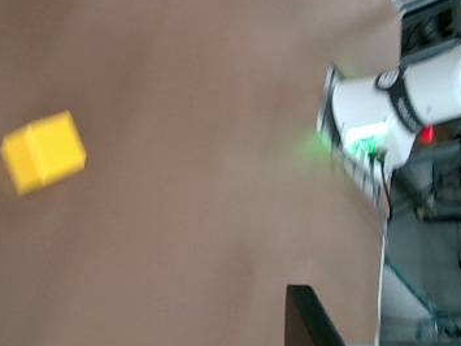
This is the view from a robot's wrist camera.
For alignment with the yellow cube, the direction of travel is left.
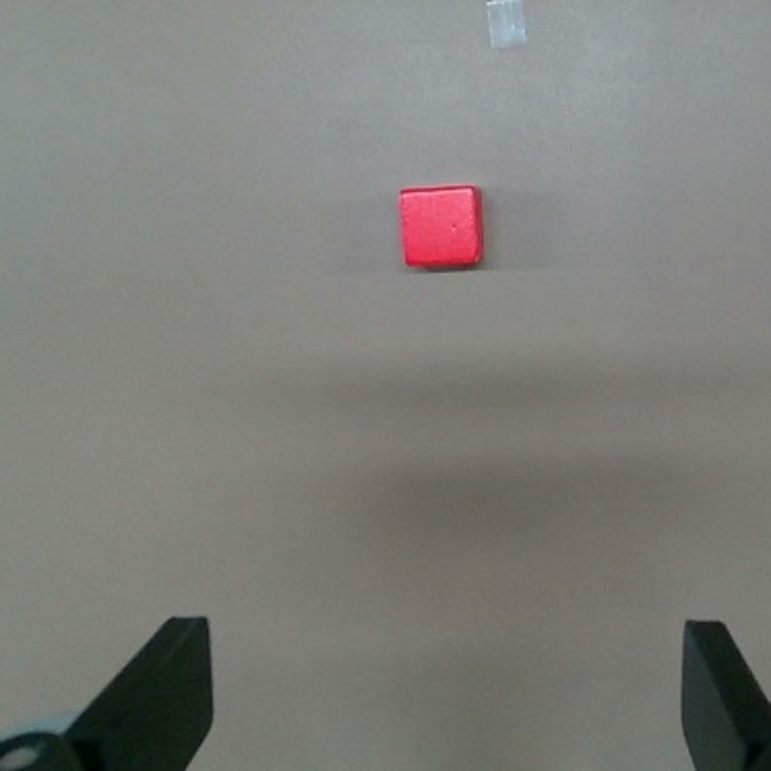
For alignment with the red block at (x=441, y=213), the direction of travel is left.
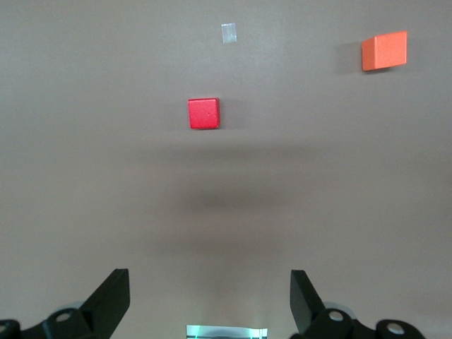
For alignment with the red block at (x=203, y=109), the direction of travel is left.
